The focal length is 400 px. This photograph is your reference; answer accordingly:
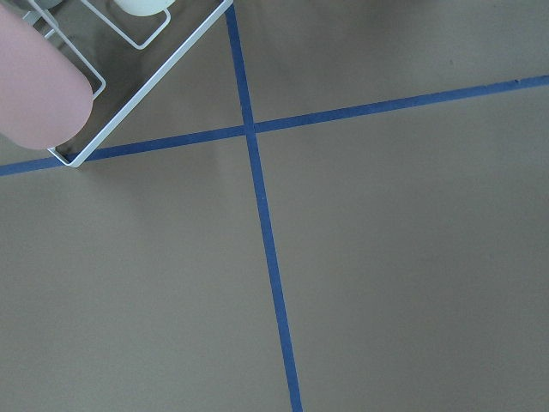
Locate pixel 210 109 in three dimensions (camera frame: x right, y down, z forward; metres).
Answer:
(-0.063, -0.097, 0.392)

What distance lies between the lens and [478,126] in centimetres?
39.1

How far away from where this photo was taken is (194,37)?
0.39m

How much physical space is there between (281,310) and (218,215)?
110 millimetres

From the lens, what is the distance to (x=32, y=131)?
303 millimetres

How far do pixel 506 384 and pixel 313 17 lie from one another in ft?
1.32

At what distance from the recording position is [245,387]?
0.38 metres

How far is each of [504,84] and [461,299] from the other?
0.21m

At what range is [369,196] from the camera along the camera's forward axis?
389 mm

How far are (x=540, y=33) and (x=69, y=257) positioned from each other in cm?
51.3

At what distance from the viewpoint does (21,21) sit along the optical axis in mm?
268

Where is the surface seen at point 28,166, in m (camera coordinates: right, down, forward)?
(-0.241, -0.041, 0.390)

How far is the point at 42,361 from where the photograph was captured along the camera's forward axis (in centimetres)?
38.3

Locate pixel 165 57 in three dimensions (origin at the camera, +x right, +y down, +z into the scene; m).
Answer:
(-0.108, -0.148, 0.393)

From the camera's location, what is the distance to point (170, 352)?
0.38 metres

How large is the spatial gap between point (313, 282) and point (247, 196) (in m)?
0.11

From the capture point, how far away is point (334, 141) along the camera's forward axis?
0.39 m

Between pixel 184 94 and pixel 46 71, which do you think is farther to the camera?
pixel 184 94

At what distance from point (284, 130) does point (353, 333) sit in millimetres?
207

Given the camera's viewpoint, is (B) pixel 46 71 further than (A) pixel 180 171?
No
